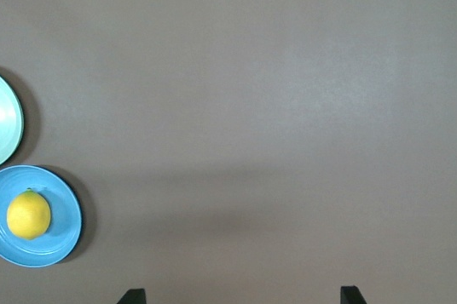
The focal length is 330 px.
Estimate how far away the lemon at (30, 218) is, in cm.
55.7
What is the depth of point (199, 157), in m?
0.609
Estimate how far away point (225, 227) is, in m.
0.625
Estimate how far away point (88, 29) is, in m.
0.585
